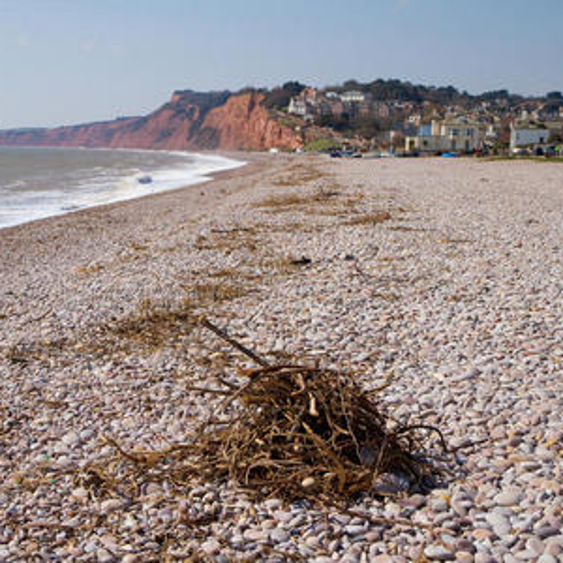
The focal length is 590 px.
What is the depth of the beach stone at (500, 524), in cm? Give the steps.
Edges: (492, 511), (506, 535)
Physical span ≈ 15.5 cm
Span in the image = √((506 - 492)² + (535 - 511)²) = 28 px
Distance = focal length × physical span / span in the image = 590 × 15.5 / 28 = 326.6 cm
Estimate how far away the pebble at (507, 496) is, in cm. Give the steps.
Edges: (493, 500), (522, 495)
Physical span ≈ 17.1 cm
Span in the image = √((522 - 493)² + (500 - 495)²) = 29 px
Distance = focal length × physical span / span in the image = 590 × 17.1 / 29 = 347.9 cm
